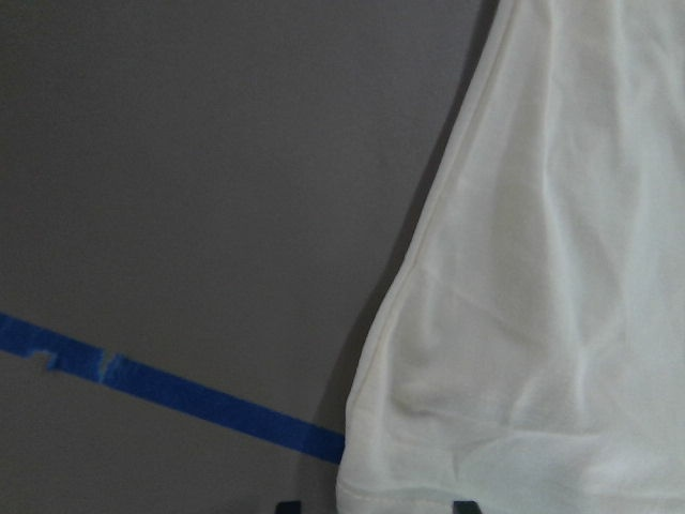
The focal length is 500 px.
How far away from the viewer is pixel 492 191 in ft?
0.560

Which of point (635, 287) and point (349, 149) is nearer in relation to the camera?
point (349, 149)

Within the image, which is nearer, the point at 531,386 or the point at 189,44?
the point at 189,44

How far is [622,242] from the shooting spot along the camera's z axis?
0.604ft

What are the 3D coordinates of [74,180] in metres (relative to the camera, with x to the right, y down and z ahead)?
(-0.079, -0.023, 0.146)

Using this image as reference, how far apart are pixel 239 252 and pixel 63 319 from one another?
0.055 m

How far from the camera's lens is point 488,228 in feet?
0.566

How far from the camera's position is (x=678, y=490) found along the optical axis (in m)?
0.202

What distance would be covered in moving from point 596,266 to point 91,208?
0.566ft

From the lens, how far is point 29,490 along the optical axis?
0.496ft

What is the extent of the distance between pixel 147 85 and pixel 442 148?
0.094 meters

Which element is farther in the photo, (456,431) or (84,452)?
(456,431)

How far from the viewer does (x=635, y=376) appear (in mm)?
193

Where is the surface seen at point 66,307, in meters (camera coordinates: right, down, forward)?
(-0.082, 0.014, 0.148)

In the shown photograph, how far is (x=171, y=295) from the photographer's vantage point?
154mm

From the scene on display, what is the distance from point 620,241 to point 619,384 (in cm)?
5.6

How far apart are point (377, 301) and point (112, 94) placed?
0.103m

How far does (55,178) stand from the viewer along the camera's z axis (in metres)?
0.144

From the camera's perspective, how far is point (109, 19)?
5.63 inches

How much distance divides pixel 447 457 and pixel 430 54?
0.138m

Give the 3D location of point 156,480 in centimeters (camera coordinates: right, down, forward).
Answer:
(-5.9, 7.0, 15.9)
